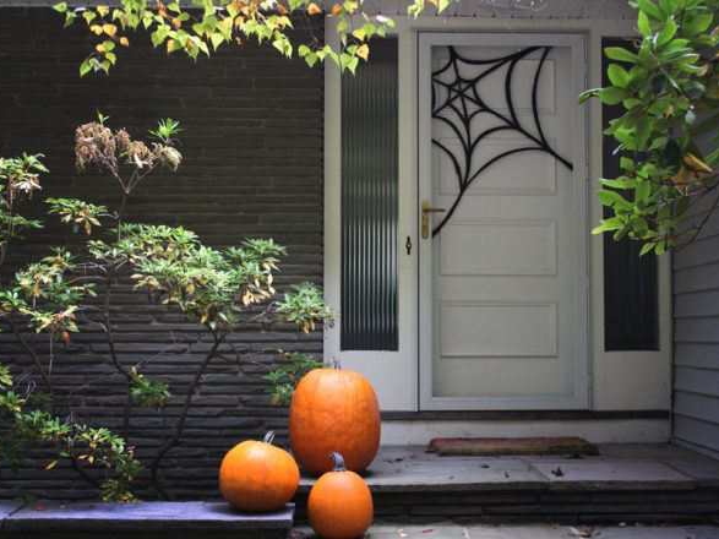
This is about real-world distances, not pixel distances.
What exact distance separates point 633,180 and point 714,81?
487 mm

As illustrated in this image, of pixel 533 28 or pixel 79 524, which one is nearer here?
pixel 79 524

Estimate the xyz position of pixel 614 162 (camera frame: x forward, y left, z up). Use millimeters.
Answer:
(5317, -1622, 682)

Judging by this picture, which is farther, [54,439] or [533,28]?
[533,28]

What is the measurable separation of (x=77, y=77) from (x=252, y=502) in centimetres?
285

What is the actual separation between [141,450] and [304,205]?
1.73m

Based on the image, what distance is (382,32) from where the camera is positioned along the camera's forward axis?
13.2ft

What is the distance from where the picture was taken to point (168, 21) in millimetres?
5016

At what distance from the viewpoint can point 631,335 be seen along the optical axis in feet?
17.3

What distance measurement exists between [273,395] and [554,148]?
2442mm

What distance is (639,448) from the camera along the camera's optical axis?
500 centimetres

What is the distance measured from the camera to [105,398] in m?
4.98

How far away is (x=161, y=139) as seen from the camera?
16.6 feet

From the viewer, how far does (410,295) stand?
524 cm

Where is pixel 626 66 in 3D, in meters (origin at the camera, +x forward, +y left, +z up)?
(5.26, -1.68, 1.28)

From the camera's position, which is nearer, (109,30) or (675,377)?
(109,30)

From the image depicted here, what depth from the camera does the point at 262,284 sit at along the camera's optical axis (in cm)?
492

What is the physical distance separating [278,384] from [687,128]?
2992mm

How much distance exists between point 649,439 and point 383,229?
6.93 ft

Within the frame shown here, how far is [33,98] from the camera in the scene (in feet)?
16.7

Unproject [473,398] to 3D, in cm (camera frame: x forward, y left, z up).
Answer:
(524, -71, -81)
